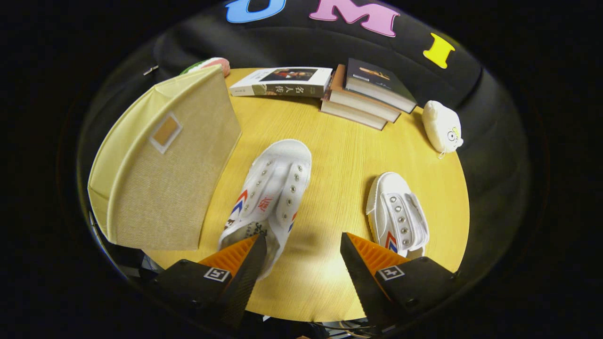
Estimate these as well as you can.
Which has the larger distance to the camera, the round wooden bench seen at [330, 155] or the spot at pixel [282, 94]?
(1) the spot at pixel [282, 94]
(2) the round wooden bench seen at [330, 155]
(1)
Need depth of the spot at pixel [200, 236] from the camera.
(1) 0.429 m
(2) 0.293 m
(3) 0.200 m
(3)
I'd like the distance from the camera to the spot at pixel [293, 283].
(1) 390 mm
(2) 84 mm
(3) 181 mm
(3)
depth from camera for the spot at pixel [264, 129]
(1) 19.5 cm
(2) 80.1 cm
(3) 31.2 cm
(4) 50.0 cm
(3)
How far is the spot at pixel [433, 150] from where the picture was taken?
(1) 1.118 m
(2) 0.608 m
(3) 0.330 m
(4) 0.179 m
(3)
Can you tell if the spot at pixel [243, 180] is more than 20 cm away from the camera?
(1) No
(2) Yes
(2)
